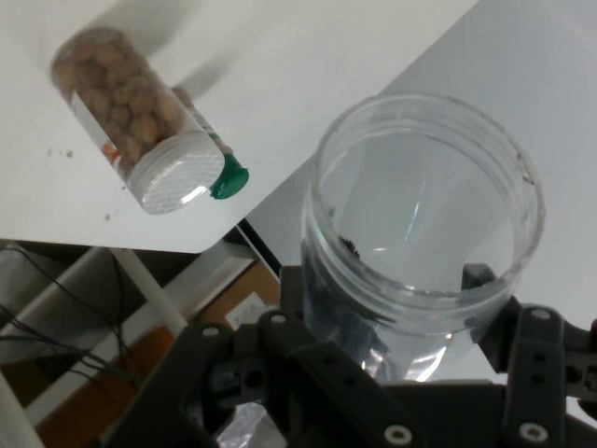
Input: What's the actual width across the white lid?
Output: 6.1 cm
